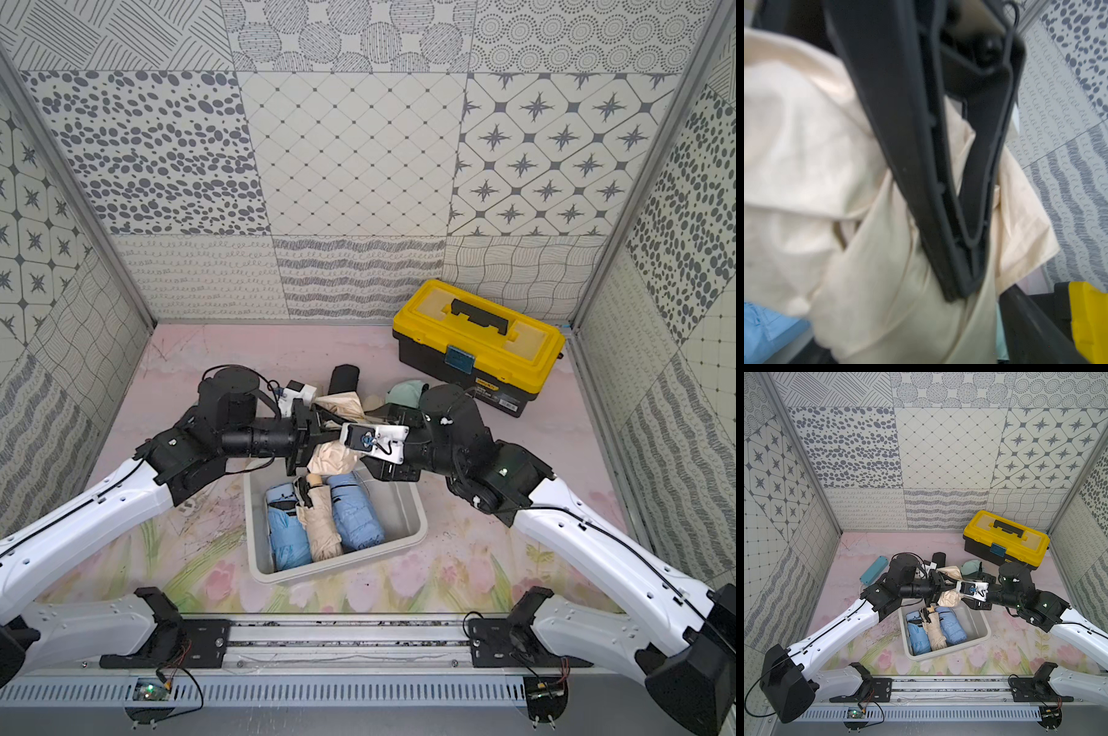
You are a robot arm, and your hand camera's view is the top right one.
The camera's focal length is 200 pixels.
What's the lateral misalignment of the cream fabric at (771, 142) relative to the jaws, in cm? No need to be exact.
4 centimetres to the left
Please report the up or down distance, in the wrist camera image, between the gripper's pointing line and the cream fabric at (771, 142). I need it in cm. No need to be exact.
7 centimetres up
